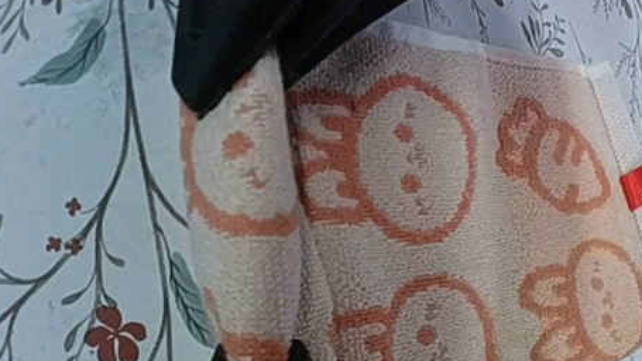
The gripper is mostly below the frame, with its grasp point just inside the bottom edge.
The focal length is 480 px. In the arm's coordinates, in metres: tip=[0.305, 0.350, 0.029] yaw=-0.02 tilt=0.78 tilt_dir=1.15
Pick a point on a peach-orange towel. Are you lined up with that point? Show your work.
Peach-orange towel: at (415, 215)
Where the gripper would land if lowered straight down: (262, 359)
Offset right in the image ≈ 0.056 m
Offset up in the image ≈ 0.032 m
Image right, in the arm's axes = (cos(yaw), sin(yaw)) = (cos(-0.02), sin(-0.02)) = (1.000, -0.020)
Image up, in the arm's axes = (-sin(yaw), cos(yaw)) = (0.020, 1.000)
Move = offset right * image right + offset up * image up = 0.056 * (1.000, -0.020) + 0.032 * (0.020, 1.000) = (0.057, 0.031) m
Target = tip + move = (0.305, 0.350) + (0.057, 0.031) = (0.362, 0.381) m
Distance to move = sqrt(0.057^2 + 0.031^2) = 0.065 m
Lined up (within 0.02 m)? 0.065 >= 0.02, so no
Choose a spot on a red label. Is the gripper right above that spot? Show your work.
Red label: at (638, 188)
Where the gripper would land if lowered straight down: (262, 359)
Offset right in the image ≈ 0.190 m
Offset up in the image ≈ 0.035 m
Image right, in the arm's axes = (cos(yaw), sin(yaw)) = (cos(-0.02), sin(-0.02)) = (1.000, -0.020)
Image up, in the arm's axes = (-sin(yaw), cos(yaw)) = (0.020, 1.000)
Move = offset right * image right + offset up * image up = 0.190 * (1.000, -0.020) + 0.035 * (0.020, 1.000) = (0.191, 0.031) m
Target = tip + move = (0.305, 0.350) + (0.191, 0.031) = (0.496, 0.381) m
Distance to move = sqrt(0.191^2 + 0.031^2) = 0.193 m
Lined up (within 0.02 m)? 0.193 >= 0.02, so no
